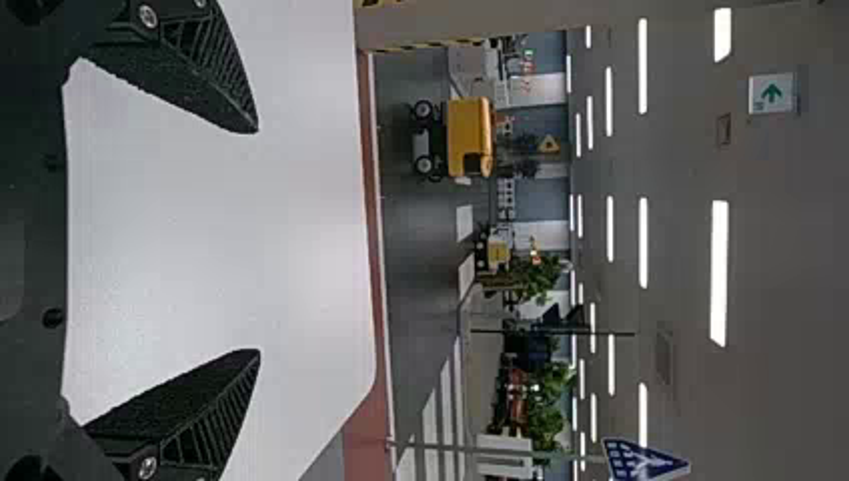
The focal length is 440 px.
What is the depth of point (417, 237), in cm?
438.2
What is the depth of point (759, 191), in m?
3.107
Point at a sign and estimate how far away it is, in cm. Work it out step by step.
Pixel: (625, 455)
Edge pixels: (609, 459), (683, 459)
Span in the image = 683 − 609 = 74 px
Physical span ≈ 48.0 cm
Distance from the camera = focal length × physical span ÷ span in the image = 440 × 48.0 ÷ 74 = 285.4 cm
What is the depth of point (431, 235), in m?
5.045
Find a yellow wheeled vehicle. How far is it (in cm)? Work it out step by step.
Pixel: (451, 125)
Edge pixels: (450, 101), (454, 175)
Span in the image = √((454 − 450)² + (175 − 101)²) = 74 px
Physical span ≈ 70.8 cm
Distance from the camera = focal length × physical span ÷ span in the image = 440 × 70.8 ÷ 74 = 421.0 cm
